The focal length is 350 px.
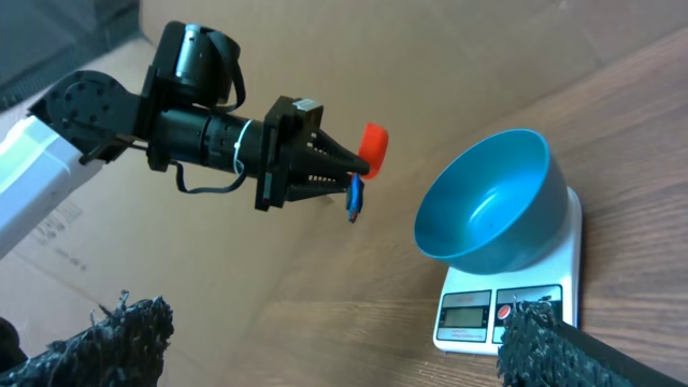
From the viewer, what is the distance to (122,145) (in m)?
0.33

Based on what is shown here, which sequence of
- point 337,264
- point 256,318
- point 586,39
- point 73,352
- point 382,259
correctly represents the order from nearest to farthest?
1. point 73,352
2. point 586,39
3. point 382,259
4. point 337,264
5. point 256,318

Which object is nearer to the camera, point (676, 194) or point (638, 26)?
point (676, 194)

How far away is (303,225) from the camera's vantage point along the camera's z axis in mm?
1134

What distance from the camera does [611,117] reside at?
421mm

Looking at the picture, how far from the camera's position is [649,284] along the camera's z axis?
275 millimetres

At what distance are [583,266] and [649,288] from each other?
0.187 ft

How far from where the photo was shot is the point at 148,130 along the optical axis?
31.1cm

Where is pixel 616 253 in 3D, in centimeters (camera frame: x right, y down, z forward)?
(24.8, 5.5, 31.1)

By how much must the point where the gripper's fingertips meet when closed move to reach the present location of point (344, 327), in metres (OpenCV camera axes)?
(0.006, 0.193, 0.491)

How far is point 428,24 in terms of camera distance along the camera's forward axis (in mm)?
575

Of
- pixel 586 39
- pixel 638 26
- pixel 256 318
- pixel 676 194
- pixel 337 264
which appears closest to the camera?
pixel 676 194

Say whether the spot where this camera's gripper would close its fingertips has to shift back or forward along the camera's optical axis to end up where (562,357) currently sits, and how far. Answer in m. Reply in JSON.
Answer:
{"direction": "back", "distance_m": 0.020}

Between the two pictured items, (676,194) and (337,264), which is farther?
(337,264)

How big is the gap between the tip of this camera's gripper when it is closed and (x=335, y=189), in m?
0.25

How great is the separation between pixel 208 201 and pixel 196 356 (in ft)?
1.36

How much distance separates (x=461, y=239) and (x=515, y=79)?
31.9 cm

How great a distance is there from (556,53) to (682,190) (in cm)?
29.9

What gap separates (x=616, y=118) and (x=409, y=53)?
342 mm

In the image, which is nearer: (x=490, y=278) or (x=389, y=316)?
(x=490, y=278)

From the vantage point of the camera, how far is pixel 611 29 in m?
0.47

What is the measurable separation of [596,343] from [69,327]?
1024 millimetres

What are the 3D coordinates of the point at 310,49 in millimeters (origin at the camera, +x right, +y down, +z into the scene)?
(-65, -299, 730)

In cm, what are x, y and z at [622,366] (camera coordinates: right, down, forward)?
(5.1, 3.1, 6.2)

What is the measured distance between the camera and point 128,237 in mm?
874

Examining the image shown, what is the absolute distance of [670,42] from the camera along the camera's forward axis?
1.400ft

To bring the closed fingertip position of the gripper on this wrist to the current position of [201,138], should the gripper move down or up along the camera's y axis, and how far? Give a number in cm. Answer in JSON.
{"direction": "up", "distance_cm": 8.3}
